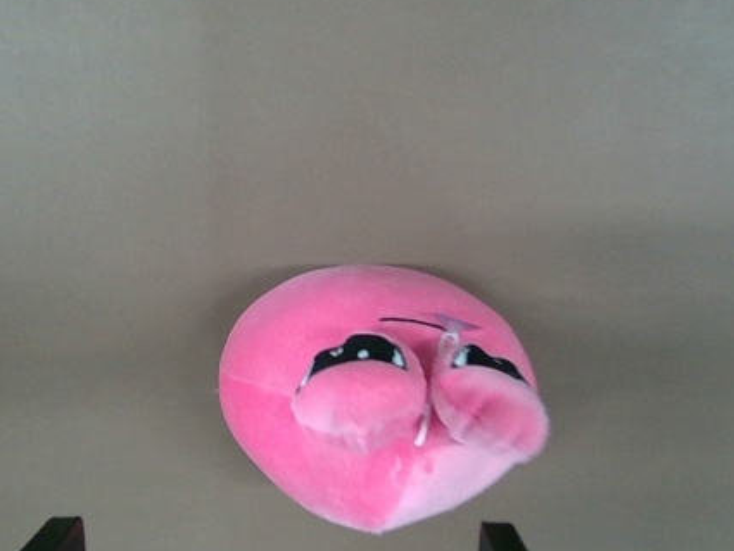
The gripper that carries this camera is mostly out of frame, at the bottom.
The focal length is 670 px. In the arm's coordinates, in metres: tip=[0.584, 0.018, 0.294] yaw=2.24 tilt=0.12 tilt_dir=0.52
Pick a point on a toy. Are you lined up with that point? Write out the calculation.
Toy: pixel (377, 391)
Where the gripper would land: (312, 355)
Gap right in the image ≈ 0.027 m
Gap up in the image ≈ -0.003 m
Image right, in the arm's axes = (cos(yaw), sin(yaw)) = (cos(2.24), sin(2.24)) = (-0.620, 0.784)
Image up, in the arm's axes = (-sin(yaw), cos(yaw)) = (-0.784, -0.620)
Move = gap right * image right + gap up * image up = 0.027 * (-0.620, 0.784) + (-0.003) * (-0.784, -0.620) = (-0.014, 0.023) m
Goal = tip + move = (0.584, 0.018) + (-0.014, 0.023) = (0.570, 0.041) m
Length of the move = sqrt((-0.014)^2 + 0.023^2) = 0.027 m
Lined up (within 0.02 m)? 0.027 >= 0.02, so no
